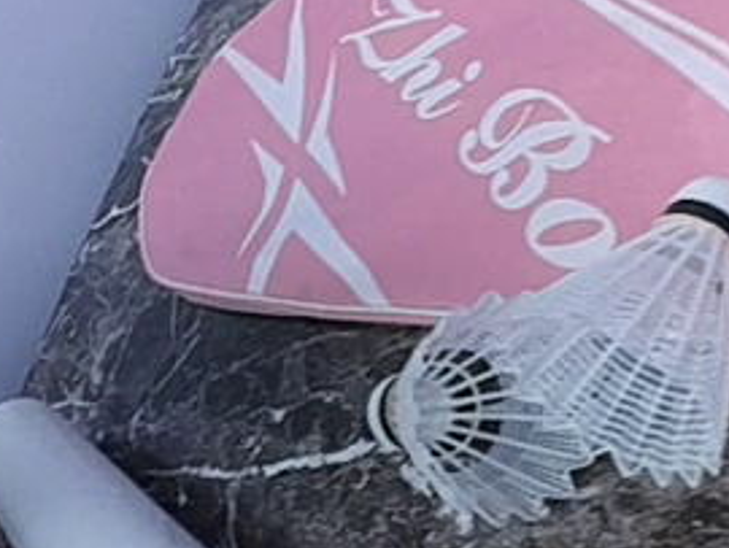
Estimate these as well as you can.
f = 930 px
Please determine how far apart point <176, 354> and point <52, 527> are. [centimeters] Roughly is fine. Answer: roughly 14 cm
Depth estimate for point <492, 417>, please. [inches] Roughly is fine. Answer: roughly 10 in
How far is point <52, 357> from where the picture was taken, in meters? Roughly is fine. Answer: roughly 0.64 m
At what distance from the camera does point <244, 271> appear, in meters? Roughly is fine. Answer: roughly 0.44 m
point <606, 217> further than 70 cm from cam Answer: nope
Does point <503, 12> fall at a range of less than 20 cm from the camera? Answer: nope
